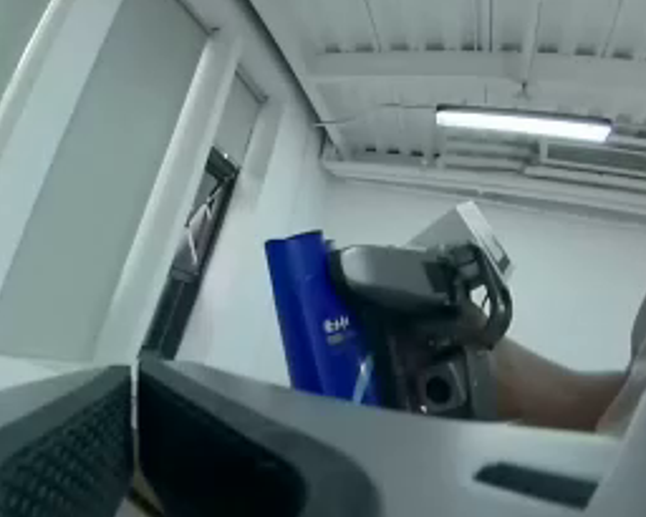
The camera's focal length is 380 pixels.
Depth check: is pixel (354, 313) in front of pixel (61, 21) from the camera's point of view? (Y/N)
Answer:
Y
I need to know: is pixel (352, 119) over 9 meters from the camera? (Y/N)
Answer:
N
i need the depth for pixel (402, 402)
Measure in m.
Answer:
0.242 meters
